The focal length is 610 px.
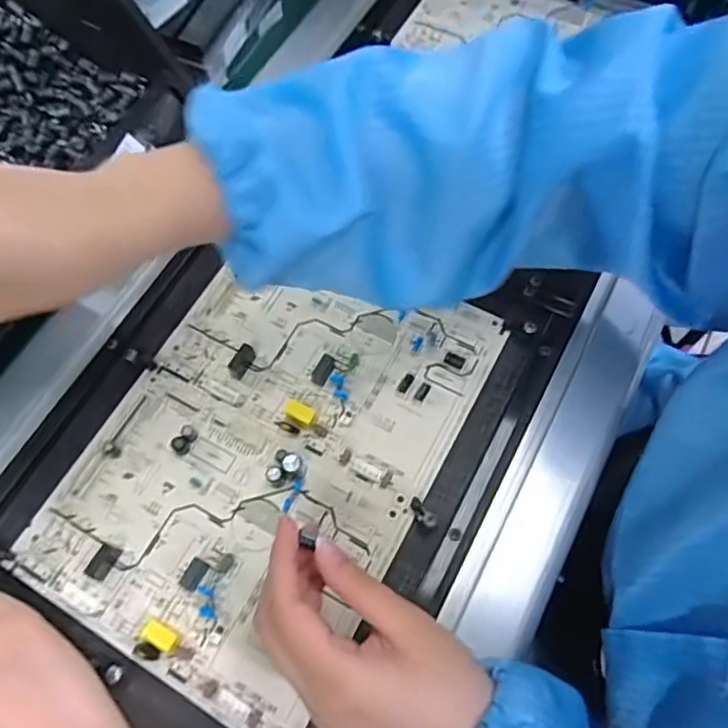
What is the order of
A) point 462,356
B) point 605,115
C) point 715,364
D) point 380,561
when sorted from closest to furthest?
point 605,115 → point 715,364 → point 380,561 → point 462,356

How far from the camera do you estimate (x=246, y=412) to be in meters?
0.39

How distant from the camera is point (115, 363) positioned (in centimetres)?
39.3

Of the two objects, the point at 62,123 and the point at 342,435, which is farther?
the point at 62,123

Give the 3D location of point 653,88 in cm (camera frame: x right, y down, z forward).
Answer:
(11.4, -10.9, 24.6)

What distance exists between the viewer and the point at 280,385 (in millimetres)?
395

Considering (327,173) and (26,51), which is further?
(26,51)

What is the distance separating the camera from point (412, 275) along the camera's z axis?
313mm

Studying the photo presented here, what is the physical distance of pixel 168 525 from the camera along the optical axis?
35.9 centimetres

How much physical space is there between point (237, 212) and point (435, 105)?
102 millimetres

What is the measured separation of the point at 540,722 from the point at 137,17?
451 millimetres

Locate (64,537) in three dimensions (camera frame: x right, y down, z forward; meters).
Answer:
(-0.180, 0.105, 0.355)

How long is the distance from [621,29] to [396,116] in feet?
0.34

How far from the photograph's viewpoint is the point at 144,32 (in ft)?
1.28

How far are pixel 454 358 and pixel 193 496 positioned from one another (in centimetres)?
18.6

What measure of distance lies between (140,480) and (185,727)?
0.456 ft

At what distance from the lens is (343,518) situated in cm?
35.9

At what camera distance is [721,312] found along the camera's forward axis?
1.050ft

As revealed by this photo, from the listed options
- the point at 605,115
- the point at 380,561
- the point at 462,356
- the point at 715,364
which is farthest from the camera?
the point at 462,356

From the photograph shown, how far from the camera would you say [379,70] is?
266 mm

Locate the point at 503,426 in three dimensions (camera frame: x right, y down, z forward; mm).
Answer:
(86, 39, 378)

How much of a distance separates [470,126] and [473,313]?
15.4cm
